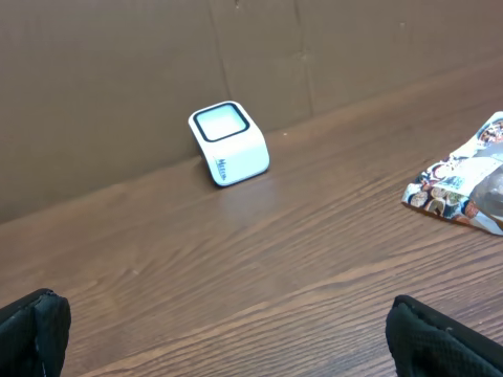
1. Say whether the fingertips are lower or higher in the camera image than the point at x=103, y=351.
higher
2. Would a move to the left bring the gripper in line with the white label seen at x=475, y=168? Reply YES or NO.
NO
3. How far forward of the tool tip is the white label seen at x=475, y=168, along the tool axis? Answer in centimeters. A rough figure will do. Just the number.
23
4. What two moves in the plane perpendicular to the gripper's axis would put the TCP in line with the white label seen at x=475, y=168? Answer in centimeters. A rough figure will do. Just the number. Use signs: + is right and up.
(24, -5)
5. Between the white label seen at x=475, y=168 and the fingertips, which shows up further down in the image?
the fingertips
